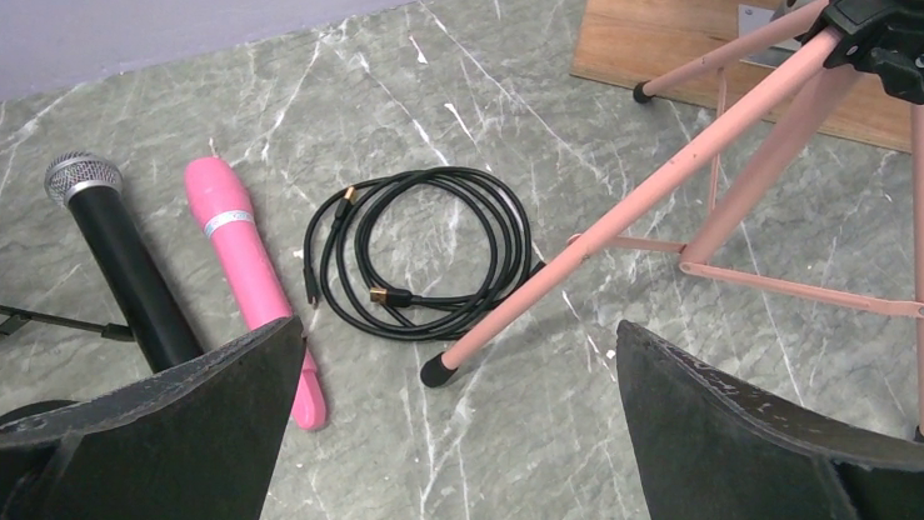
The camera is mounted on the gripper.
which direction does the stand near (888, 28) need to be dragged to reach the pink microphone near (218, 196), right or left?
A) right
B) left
B
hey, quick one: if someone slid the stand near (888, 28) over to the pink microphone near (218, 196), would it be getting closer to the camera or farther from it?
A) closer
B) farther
B
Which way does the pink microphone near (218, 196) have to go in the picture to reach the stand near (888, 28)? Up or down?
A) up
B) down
A
